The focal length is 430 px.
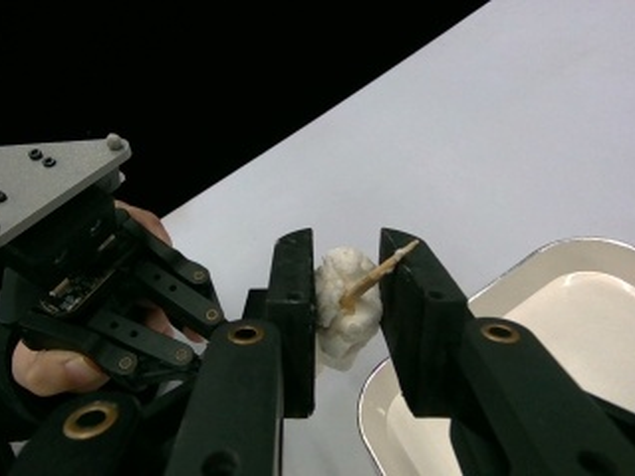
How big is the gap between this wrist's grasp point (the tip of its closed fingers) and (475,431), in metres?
0.05

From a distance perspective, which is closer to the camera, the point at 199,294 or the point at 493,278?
the point at 199,294

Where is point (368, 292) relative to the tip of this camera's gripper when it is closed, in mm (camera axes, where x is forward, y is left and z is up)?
(-23, -3, -5)

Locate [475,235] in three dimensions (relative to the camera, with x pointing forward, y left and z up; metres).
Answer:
(0.270, -0.098, 0.002)

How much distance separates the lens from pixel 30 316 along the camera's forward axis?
0.16 m

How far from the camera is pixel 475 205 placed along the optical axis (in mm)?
288

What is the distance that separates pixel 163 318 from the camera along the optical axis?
18.8cm

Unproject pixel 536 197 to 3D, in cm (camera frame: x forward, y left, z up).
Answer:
(26.8, -13.6, 2.5)

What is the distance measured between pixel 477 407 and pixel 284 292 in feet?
0.12

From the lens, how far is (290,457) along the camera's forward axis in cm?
22.2

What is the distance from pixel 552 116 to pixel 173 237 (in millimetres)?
365

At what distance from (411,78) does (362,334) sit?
432mm

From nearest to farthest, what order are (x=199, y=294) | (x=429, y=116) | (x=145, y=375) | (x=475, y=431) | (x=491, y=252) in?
(x=475, y=431), (x=145, y=375), (x=199, y=294), (x=491, y=252), (x=429, y=116)

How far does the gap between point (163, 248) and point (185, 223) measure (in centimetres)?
29.3

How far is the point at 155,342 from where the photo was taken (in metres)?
0.16

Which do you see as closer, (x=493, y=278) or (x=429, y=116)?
(x=493, y=278)

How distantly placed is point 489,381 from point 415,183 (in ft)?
0.93

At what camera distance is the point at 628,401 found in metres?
0.17

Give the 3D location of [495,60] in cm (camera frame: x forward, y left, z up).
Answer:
(40.9, -16.8, 16.8)

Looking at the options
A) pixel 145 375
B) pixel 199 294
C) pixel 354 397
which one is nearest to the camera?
pixel 145 375

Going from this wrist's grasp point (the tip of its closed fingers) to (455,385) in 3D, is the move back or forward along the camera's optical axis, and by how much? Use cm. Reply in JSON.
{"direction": "back", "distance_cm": 3.8}

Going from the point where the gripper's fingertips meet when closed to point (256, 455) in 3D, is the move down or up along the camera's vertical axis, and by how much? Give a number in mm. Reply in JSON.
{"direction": "down", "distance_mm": 18}

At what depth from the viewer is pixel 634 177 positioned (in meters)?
0.25

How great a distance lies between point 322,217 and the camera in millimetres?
360

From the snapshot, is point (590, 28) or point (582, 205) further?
point (590, 28)

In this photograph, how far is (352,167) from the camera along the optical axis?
0.39 metres

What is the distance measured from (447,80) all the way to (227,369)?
16.85 inches
